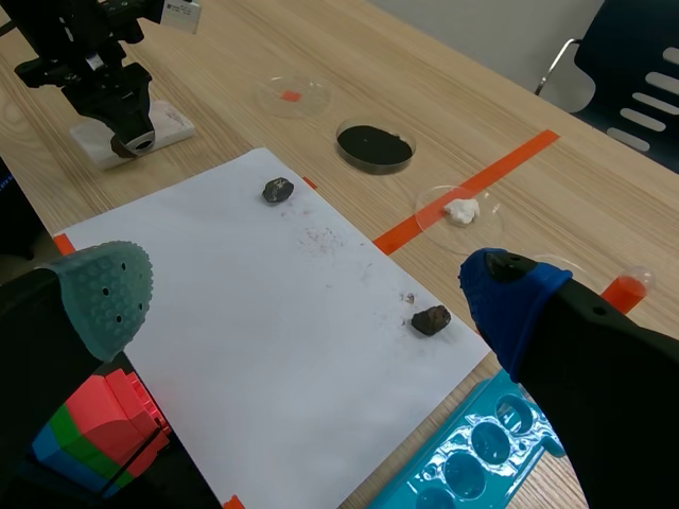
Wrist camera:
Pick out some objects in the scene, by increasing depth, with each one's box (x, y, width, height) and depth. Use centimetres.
- white paper sheet: [66, 150, 422, 359]; 29.9 cm
- dark rock: [411, 305, 40, 31]; 30.5 cm
- dark rock: [262, 177, 32, 27]; 37.1 cm
- petri dish: [528, 253, 74, 40]; 37.4 cm
- white powder chunk: [445, 198, 36, 27]; 39.0 cm
- petri dish: [415, 186, 90, 70]; 39.4 cm
- petri dish: [335, 117, 81, 58]; 44.5 cm
- black powder: [337, 125, 77, 40]; 44.5 cm
- petri dish: [256, 75, 75, 44]; 49.3 cm
- dark blue chair: [536, 0, 143, 173]; 92.0 cm

